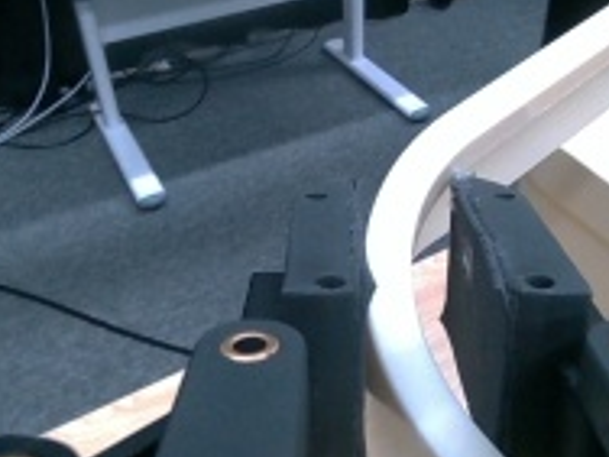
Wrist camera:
Operator: What's the camera-distance offset of point <247, 95> beyond point <474, 445>?
Options: 1.93 metres | 3.25 metres
Robot: 1.93 metres
Operator: How far from the camera would you say point <27, 144> is?
Options: 1.86 metres | 3.19 metres | 1.09 metres
Robot: 1.86 metres
Operator: How far back from the lens is point <361, 102>?
Options: 0.69 metres | 1.16 metres | 1.96 metres | 3.31 metres
Robot: 1.96 metres
Operator: Does point <270, 76> lie beyond 1 metre of the camera?
Options: Yes | No
Robot: Yes
